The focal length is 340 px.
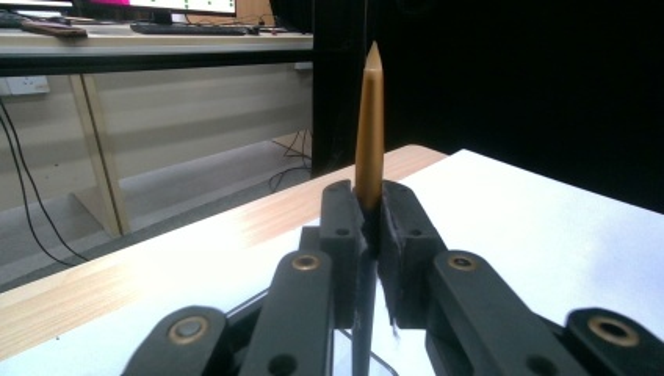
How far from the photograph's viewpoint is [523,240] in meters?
0.376

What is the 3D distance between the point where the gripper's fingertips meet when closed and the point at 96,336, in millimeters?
219

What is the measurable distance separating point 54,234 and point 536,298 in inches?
62.15

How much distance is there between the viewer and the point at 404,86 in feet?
4.898

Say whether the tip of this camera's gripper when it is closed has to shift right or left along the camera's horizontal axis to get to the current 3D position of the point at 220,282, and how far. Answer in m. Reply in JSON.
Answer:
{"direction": "left", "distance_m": 0.102}

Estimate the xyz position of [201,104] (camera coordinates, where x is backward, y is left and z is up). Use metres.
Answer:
(-1.431, 0.555, 0.354)

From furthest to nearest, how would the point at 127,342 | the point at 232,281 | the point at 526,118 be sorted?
the point at 526,118 > the point at 232,281 > the point at 127,342

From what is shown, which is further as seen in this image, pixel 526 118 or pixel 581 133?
pixel 526 118

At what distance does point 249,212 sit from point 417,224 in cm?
35.5

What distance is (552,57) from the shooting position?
104.6 cm

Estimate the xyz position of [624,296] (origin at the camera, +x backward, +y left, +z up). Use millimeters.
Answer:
(-308, -266, -99)

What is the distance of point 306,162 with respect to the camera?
2.159 metres

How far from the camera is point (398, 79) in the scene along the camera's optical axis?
1508 mm

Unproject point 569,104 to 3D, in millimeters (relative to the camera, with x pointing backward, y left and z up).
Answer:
(-1044, -734, 260)

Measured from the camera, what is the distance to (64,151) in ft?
3.623

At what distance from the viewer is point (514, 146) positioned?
1.202 meters

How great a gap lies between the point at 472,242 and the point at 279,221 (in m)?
0.216

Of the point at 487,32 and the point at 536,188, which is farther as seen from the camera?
the point at 487,32

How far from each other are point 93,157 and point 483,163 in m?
1.247

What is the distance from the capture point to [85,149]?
1151 millimetres

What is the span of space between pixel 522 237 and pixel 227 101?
4.600ft

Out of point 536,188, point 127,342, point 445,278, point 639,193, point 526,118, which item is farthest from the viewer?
point 526,118

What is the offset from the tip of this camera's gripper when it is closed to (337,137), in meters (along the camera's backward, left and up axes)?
(-1.443, -0.013, 0.240)

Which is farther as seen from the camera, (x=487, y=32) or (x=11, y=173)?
(x=487, y=32)

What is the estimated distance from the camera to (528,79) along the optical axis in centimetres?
111.2

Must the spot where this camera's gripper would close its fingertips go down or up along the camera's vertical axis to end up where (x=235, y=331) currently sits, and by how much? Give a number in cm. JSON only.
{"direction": "down", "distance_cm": 1.8}

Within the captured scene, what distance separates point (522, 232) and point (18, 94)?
1285 millimetres
